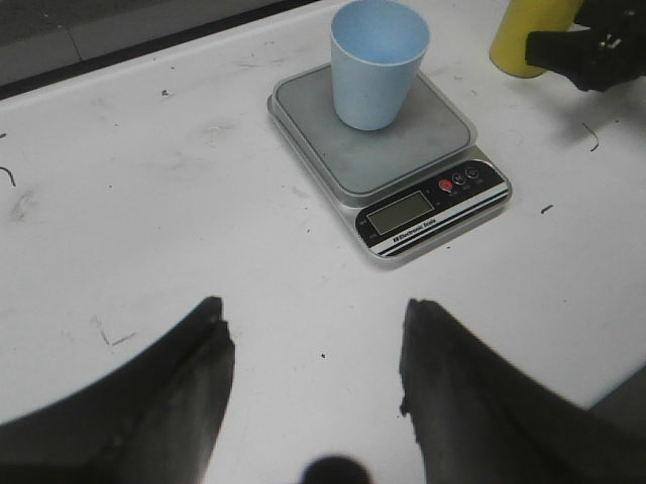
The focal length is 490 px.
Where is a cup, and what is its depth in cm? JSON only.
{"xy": [380, 35], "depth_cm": 40.9}
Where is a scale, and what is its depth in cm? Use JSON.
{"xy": [411, 184], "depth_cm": 41.8}
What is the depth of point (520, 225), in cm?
42.9
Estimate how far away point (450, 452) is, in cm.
9.2
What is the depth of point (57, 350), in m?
0.350
